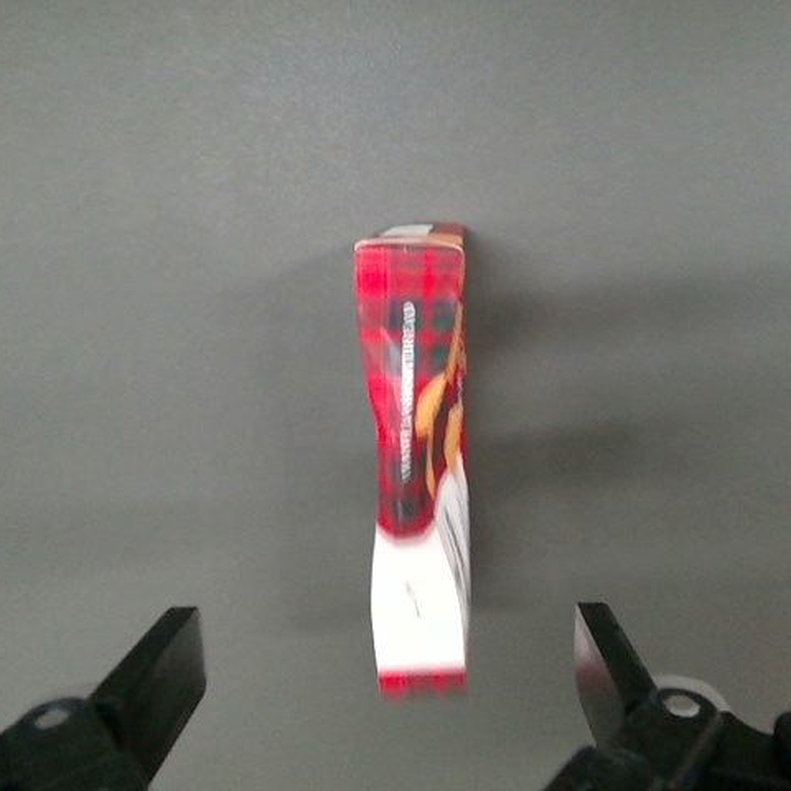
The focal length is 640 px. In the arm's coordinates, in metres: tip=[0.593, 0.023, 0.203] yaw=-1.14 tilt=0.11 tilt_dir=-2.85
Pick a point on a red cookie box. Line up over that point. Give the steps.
Red cookie box: at (419, 462)
Where the gripper would land: (402, 470)
Error right in the picture ≈ 0.007 m
Error up in the picture ≈ 0.002 m
Picture right, in the arm's axes = (cos(yaw), sin(yaw)) = (cos(-1.14), sin(-1.14)) = (0.418, -0.909)
Picture up, in the arm's axes = (-sin(yaw), cos(yaw)) = (0.909, 0.418)
Move = error right × picture right + error up × picture up = 0.007 × (0.418, -0.909) + 0.002 × (0.909, 0.418) = (0.005, -0.006) m
Target = tip + move = (0.593, 0.023) + (0.005, -0.006) = (0.598, 0.017) m
Length of the move = √(0.005² + (-0.006)²) = 0.008 m
Lined up before moving (within 0.02 m)? 0.008 < 0.02, so yes
